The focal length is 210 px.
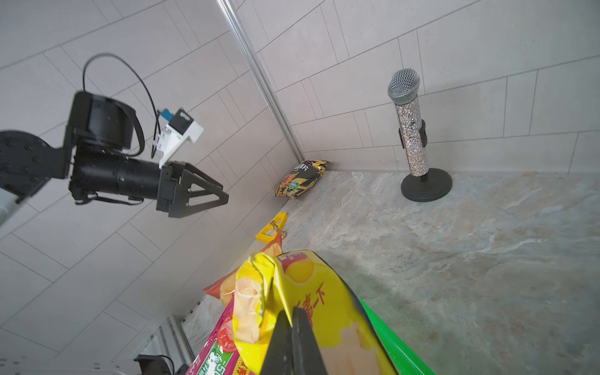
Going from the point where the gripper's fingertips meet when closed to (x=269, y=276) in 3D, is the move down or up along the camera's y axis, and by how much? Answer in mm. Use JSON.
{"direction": "up", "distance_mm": 20}

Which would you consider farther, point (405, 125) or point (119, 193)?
point (405, 125)

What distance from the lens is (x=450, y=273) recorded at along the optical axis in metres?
0.385

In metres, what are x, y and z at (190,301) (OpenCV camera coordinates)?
(-0.351, 0.333, 0.734)

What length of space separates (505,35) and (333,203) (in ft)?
1.620

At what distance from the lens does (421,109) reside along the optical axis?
0.517m

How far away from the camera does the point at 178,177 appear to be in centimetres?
33.8

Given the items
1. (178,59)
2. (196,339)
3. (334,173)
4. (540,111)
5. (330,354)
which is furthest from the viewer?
(334,173)

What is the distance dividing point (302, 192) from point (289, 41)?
1.497 ft

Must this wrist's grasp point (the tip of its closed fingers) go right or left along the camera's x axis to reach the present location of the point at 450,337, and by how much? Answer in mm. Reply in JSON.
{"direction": "right", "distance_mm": 247}

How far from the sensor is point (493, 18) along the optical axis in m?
0.360

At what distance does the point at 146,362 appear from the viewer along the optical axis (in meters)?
0.386

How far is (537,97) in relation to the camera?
38.5 centimetres

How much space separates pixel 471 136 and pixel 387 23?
0.303 metres

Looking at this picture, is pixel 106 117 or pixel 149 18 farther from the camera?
pixel 149 18

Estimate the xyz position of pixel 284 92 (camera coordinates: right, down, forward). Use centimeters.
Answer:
(-2.4, -36.7, 77.9)

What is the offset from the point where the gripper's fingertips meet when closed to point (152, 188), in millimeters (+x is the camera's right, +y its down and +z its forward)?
(-218, -66, 235)

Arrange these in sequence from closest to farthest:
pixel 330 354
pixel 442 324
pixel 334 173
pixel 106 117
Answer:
1. pixel 330 354
2. pixel 106 117
3. pixel 442 324
4. pixel 334 173

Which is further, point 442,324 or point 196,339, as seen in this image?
point 196,339

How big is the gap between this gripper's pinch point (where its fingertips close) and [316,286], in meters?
0.019

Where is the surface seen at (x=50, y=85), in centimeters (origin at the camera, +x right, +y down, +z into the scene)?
(-56.2, -24.9, 49.0)

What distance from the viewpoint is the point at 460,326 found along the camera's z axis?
328 millimetres

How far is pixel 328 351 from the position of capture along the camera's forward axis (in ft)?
0.316

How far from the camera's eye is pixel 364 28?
0.488 meters

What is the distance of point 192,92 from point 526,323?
889mm

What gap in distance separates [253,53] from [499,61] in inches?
26.63

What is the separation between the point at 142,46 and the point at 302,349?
79.4 centimetres
